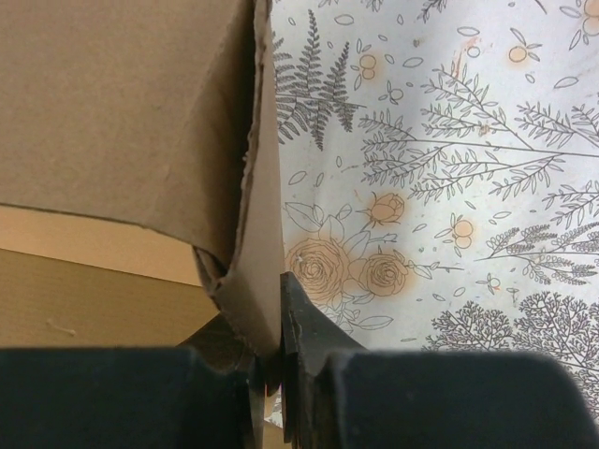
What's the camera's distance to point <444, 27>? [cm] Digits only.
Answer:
22
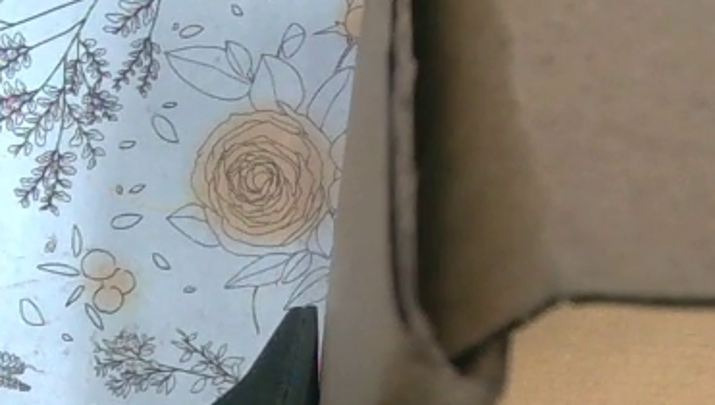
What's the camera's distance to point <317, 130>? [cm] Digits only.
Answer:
23
